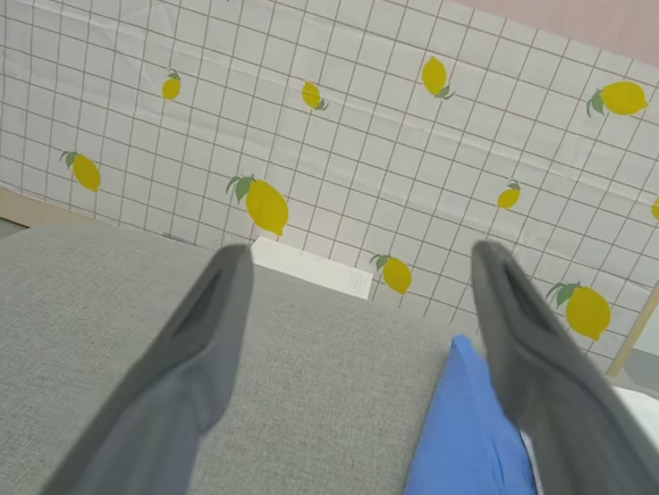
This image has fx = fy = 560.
Say the depth of pixel column 550, row 129. (in millimeters) No need to be exact. Format: JSON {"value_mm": 824}
Camera-to-pixel column 273, row 73 range? (in millimeters) No need to be exact. Format: JSON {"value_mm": 857}
Need depth of pixel column 328, row 266 from the camera. (in millimeters) No need to be exact. Format: JSON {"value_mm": 943}
what depth is pixel column 507, row 187 at
(in millimeters) No need to be exact. Format: JSON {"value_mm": 868}
What depth does the camera see pixel column 386, row 80 at? (in millimeters) No need to be exact. Format: JSON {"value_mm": 835}
Length of the straight line joining pixel column 273, row 73 and pixel column 507, row 187? (in millimeters) No need to be exact. Format: JSON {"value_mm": 404}
Find the distance between pixel column 396, row 129 and the camera. (in millimeters) No need to be exact. Format: JSON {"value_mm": 862}
For this image, determine the depth of pixel column 94, row 0. (in millimeters) No need to be exact. Format: JSON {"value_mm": 854}
